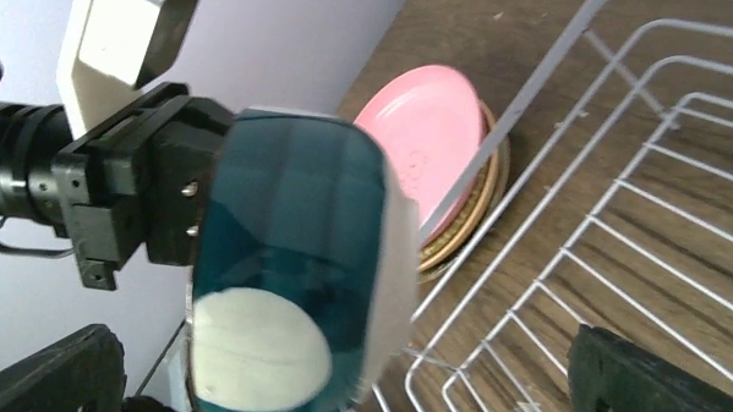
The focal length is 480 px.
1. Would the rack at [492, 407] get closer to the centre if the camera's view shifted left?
No.
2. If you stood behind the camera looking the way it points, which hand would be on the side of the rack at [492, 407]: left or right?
Right.
